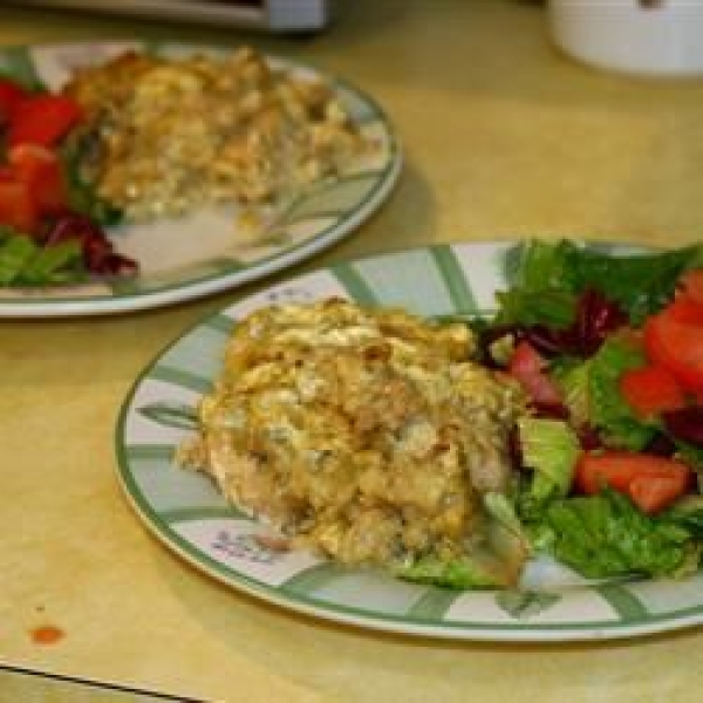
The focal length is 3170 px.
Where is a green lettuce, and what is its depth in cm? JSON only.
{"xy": [615, 538], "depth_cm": 96.3}
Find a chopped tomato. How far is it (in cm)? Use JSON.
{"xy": [635, 477], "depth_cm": 98.2}
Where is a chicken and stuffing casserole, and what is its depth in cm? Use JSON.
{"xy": [366, 439], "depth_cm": 98.9}
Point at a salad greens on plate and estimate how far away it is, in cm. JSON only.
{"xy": [605, 404], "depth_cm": 100.3}
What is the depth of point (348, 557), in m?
0.966
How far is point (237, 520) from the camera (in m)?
0.988
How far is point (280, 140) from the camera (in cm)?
126.8
